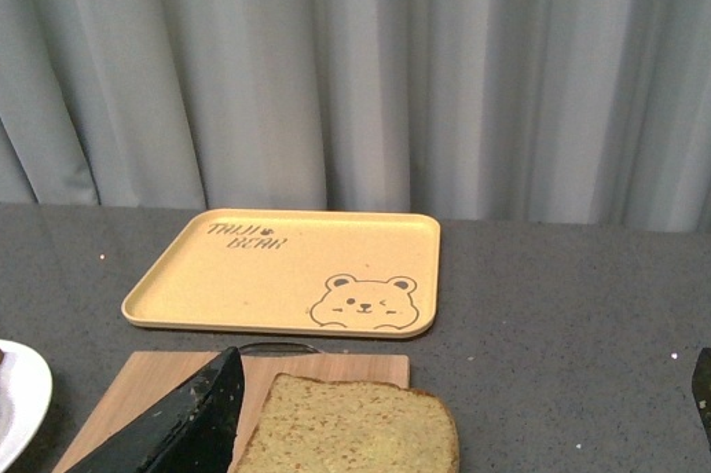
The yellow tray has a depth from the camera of 0.61 m.
